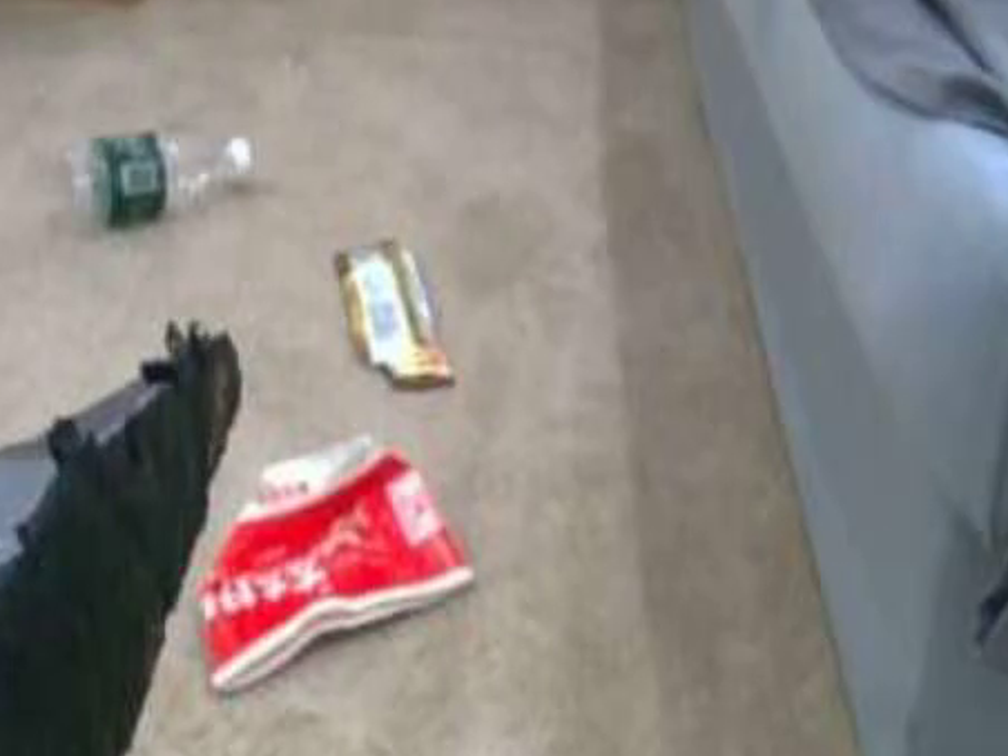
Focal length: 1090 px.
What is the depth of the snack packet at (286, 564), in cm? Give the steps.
True size ≈ 15.3 cm
Opposite edges: (199, 604), (434, 497)
Apparent size = √((434 − 199)² + (604 − 497)²) = 258 px
Depth = focal length × true size ÷ apparent size = 1090 × 15.3 ÷ 258 = 64.6 cm
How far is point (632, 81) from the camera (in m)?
1.47
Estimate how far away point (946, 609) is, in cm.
50.7
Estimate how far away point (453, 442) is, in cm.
82.7
